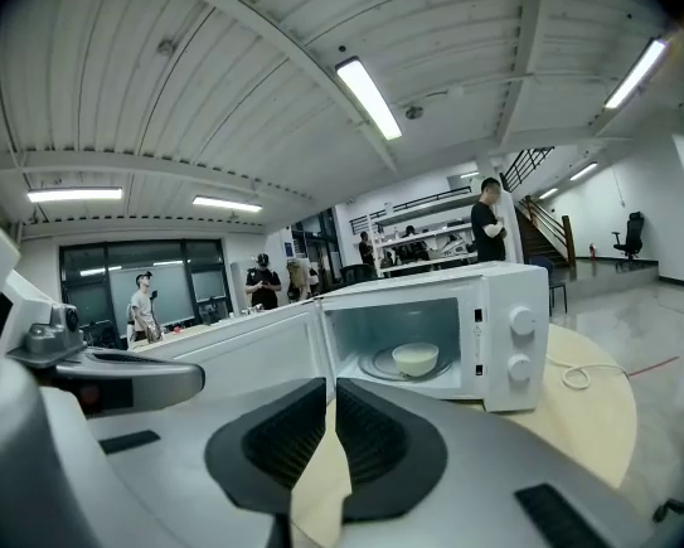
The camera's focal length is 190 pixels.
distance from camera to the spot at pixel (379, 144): 8 ft
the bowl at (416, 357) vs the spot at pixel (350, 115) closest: the bowl at (416, 357)
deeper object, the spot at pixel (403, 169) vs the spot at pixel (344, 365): the spot at pixel (403, 169)
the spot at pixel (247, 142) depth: 7 ft
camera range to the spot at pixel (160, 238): 11 ft
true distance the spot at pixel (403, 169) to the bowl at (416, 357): 13 ft
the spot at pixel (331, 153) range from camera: 9 ft
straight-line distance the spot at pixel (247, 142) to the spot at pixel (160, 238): 10 ft
